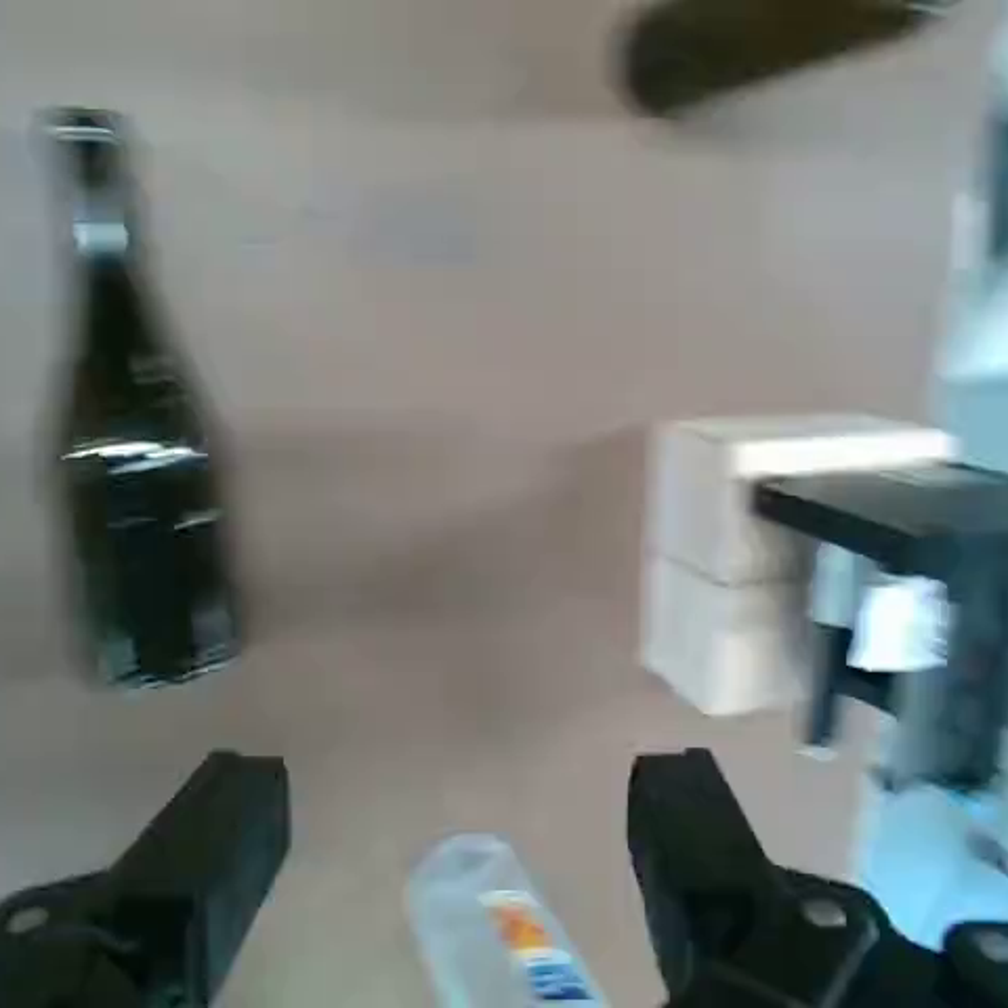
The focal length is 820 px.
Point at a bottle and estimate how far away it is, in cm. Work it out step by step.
Position in the image: (143, 523)
Edge pixels: (87, 110), (166, 682)
Apparent span = √((166 − 87)² + (682 − 110)²) = 577 px
Actual span ≈ 29.3 cm
Depth = focal length × actual span / apparent span = 820 × 29.3 / 577 = 41.6 cm
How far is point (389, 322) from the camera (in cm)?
52.1
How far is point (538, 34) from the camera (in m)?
0.515
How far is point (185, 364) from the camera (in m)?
0.480
